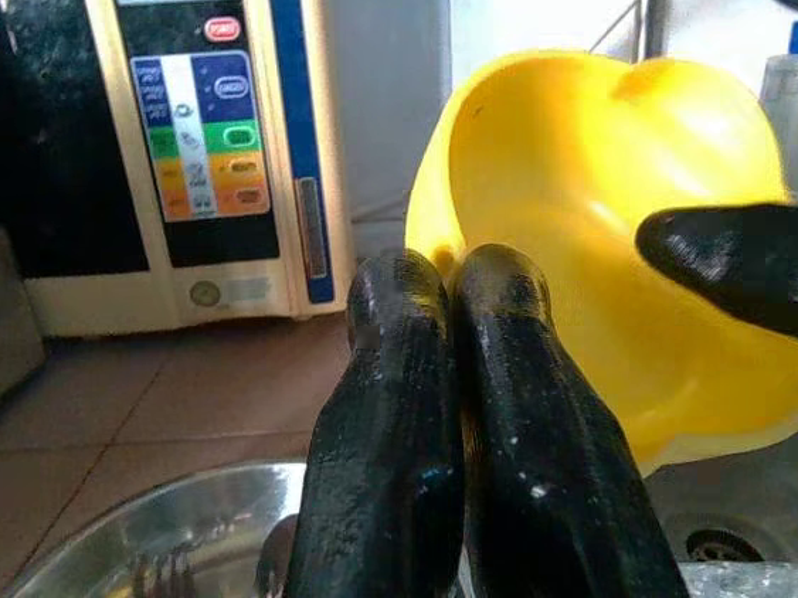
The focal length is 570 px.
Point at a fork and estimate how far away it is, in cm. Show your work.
Pixel: (162, 577)
Opposite edges: (133, 572), (192, 572)
Size in the image = 192 - 133 = 59 px
Real size ≈ 2.1 cm
Depth = focal length × real size / size in the image = 570 × 2.1 / 59 = 20.3 cm
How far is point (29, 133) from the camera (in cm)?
33.4
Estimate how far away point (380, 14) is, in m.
0.489
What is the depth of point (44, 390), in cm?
35.3
